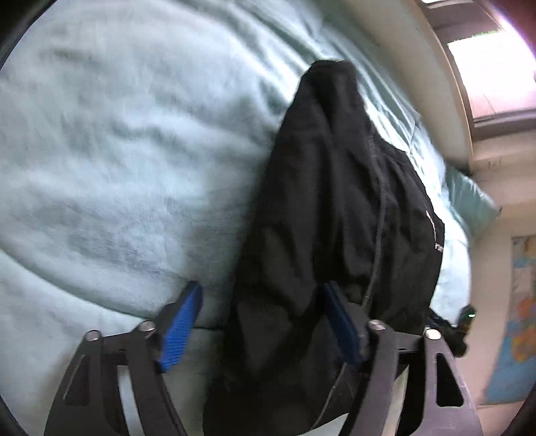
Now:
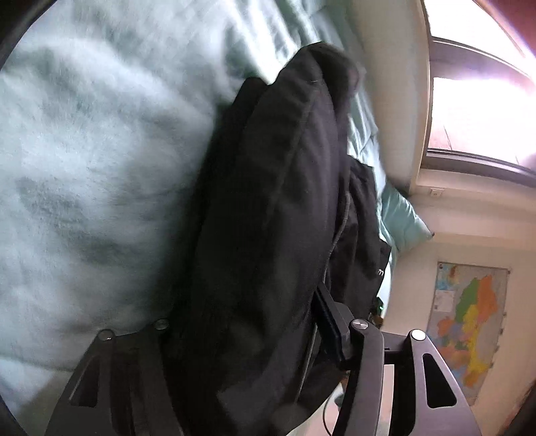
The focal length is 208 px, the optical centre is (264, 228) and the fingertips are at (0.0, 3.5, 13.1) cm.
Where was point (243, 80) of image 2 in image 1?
[283, 114]
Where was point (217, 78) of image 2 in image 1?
[265, 119]
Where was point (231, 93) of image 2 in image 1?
[278, 125]
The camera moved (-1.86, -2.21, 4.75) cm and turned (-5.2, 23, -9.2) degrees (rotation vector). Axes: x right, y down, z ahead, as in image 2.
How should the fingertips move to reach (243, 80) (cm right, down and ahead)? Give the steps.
Match in image 1: (283, 114)
Lens distortion: too large to triangulate
Estimated depth ~ 13.2 cm
Right of the camera ~ -1.7 cm
Down from the camera ~ -11.7 cm
Offset = (right, down, depth) - fingertips = (-1.7, -11.7, 13.2) - (0.0, 3.5, 13.1) = (-1.7, -15.2, 0.1) cm
Between the fingers? no
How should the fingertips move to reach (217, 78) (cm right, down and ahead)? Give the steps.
Match in image 1: (265, 119)
Lens distortion: too large to triangulate
Estimated depth ~ 11.7 cm
Right of the camera ~ -3.4 cm
Down from the camera ~ -10.8 cm
Offset = (right, down, depth) - fingertips = (-3.4, -10.8, 11.7) - (0.0, 3.5, 13.1) = (-3.4, -14.3, -1.4) cm
Between the fingers? no
